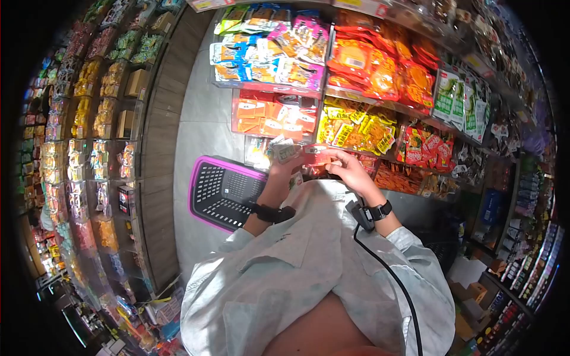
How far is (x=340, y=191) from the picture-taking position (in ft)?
1.75

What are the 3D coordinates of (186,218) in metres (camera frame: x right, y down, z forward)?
(-1.052, 0.367, 1.604)

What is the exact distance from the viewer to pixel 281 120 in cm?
61.4

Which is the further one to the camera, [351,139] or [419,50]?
[351,139]

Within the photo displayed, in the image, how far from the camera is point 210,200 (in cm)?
128.5

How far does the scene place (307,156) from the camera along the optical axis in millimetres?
482

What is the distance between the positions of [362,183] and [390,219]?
11.8cm

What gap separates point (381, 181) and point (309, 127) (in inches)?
17.80

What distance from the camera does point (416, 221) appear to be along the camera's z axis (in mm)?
1342

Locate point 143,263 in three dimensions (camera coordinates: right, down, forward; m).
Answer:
(-1.283, 0.704, 1.072)

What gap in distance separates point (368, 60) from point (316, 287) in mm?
439

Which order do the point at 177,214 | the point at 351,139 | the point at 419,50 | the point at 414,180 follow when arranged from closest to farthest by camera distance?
the point at 419,50, the point at 351,139, the point at 414,180, the point at 177,214

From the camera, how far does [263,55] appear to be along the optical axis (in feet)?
1.13

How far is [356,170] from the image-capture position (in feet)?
1.35

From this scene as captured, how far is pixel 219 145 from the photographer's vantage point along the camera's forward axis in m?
1.48

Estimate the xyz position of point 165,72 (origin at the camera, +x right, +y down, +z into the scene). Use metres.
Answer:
(-1.054, -0.920, 1.050)

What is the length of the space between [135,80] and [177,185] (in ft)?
3.60

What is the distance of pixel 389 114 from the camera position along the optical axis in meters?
0.56

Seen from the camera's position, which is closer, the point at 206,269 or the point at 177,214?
the point at 206,269

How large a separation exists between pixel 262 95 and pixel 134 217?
1275mm

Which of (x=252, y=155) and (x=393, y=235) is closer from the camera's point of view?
(x=393, y=235)

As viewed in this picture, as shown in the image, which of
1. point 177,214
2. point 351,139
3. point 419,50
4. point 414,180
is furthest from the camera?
point 177,214

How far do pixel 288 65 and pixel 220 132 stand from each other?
1243 mm
